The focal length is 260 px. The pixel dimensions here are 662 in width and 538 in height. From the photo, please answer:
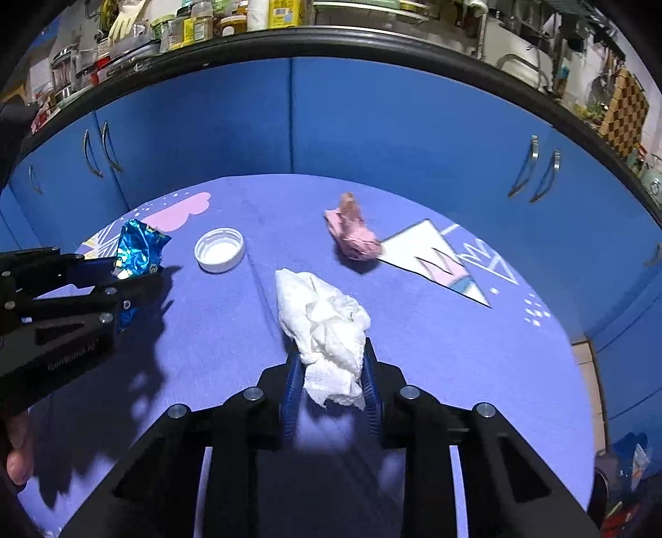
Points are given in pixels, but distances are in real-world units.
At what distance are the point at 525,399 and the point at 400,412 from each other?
0.14m

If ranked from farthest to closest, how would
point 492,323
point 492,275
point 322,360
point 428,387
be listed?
point 492,275
point 492,323
point 428,387
point 322,360

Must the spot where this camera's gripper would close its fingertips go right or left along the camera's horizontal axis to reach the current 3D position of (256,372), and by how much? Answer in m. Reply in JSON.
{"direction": "left", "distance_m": 0.045}

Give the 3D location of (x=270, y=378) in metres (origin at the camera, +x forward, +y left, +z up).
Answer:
(0.085, 0.022, -0.035)

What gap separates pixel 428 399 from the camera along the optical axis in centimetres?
7.0

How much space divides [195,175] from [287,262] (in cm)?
28.9

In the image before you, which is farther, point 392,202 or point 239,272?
point 392,202

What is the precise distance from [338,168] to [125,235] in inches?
11.10

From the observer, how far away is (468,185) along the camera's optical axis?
1.051 feet

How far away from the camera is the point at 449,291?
0.19 meters

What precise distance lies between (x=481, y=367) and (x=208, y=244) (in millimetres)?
226

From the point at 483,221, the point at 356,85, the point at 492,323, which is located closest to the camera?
the point at 492,323

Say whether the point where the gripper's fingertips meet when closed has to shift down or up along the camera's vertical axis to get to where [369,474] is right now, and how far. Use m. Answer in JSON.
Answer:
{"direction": "down", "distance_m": 0.067}

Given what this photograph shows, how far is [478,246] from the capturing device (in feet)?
0.75

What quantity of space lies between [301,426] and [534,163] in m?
0.44

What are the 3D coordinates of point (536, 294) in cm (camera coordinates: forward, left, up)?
(19.3, -20.5, -1.4)

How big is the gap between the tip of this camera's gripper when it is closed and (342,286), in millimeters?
63

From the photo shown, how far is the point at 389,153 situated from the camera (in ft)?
1.00

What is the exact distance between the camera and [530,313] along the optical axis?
17.9 centimetres

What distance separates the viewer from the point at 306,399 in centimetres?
13.1

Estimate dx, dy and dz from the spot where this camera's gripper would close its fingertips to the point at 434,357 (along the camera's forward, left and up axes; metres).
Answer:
(0.023, -0.066, -0.014)

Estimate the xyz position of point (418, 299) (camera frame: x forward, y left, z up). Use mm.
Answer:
(181, -65, -14)

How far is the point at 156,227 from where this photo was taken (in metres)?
0.21

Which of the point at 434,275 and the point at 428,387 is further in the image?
the point at 434,275

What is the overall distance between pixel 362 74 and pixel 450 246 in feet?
0.73

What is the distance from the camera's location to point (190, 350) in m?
0.14

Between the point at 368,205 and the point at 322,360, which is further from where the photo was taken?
the point at 368,205
